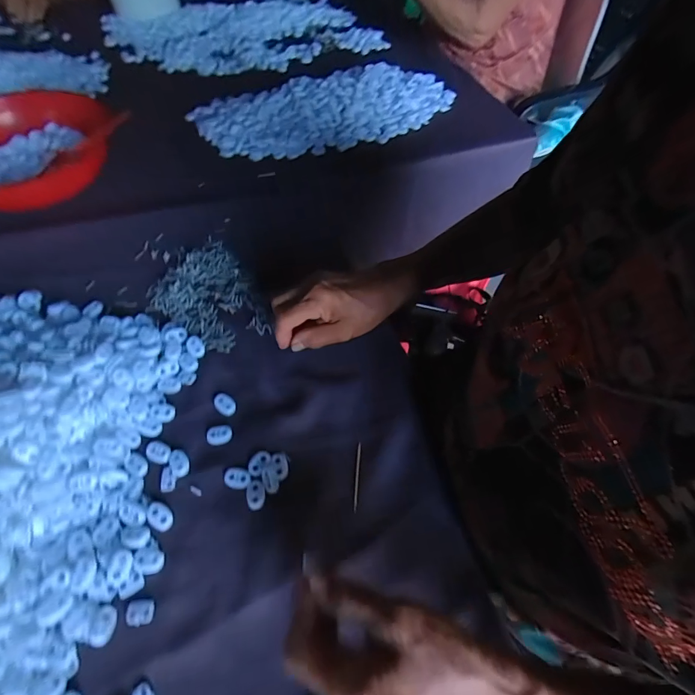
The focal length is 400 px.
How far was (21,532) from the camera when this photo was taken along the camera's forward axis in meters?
0.290

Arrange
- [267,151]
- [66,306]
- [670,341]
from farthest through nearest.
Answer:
[267,151] > [66,306] > [670,341]

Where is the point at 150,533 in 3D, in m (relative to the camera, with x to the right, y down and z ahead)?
(-0.156, 0.148, 0.315)

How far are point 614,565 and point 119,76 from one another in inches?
43.11

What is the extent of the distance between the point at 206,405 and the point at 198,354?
5.7cm

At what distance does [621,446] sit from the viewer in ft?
0.626

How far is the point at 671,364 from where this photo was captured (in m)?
0.167

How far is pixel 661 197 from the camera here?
18.1 centimetres

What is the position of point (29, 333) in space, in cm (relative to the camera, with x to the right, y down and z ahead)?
(-31.9, -1.4, 39.8)

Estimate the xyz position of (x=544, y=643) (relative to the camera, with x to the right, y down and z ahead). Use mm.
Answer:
(163, 244, 328)

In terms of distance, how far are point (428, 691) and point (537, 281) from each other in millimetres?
231

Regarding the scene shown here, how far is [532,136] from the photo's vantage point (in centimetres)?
66.9

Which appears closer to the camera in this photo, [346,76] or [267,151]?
[267,151]

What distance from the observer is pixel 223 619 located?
28.8cm

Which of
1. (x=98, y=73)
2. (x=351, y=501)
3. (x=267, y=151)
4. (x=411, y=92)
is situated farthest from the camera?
(x=98, y=73)

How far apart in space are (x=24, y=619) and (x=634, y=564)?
0.374 meters

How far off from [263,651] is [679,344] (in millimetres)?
311

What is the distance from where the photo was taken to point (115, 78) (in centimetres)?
82.1

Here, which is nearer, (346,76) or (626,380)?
(626,380)

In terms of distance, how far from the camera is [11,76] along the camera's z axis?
2.224ft

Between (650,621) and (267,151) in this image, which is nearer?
(650,621)

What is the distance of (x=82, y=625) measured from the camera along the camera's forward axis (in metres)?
0.278

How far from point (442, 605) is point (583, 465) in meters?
0.169
